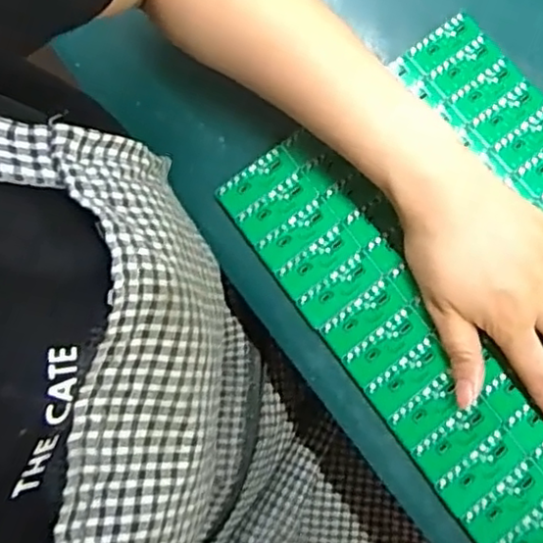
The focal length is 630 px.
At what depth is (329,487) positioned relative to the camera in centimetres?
46.4

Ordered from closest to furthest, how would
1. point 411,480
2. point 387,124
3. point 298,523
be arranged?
point 387,124 < point 411,480 < point 298,523

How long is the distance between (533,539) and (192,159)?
284 millimetres

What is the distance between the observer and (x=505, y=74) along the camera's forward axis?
0.355 meters

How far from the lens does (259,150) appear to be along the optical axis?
0.385 metres

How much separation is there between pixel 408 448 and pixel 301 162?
170mm

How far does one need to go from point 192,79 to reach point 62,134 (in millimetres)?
162

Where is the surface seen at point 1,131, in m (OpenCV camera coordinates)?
(-0.095, -0.052, 0.243)

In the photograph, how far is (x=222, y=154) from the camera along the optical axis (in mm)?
393

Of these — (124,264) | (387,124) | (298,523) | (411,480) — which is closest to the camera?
(124,264)

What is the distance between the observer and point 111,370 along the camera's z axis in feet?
0.840

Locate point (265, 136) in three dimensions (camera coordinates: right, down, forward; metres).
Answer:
(-0.003, -0.083, 0.384)

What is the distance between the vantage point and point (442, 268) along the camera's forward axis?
1.047 feet

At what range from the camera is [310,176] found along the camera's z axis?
0.372 m

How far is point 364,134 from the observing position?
1.029 feet

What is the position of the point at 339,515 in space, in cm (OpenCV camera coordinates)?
(5.0, 16.4, 46.2)

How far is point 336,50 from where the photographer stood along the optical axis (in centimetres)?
32.0

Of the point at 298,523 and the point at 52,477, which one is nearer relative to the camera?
the point at 52,477

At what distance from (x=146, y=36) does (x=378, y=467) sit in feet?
0.962

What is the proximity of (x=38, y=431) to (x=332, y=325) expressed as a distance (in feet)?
0.533

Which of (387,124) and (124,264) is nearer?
(124,264)

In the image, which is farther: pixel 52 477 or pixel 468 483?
pixel 468 483

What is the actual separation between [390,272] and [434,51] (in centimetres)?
14.1
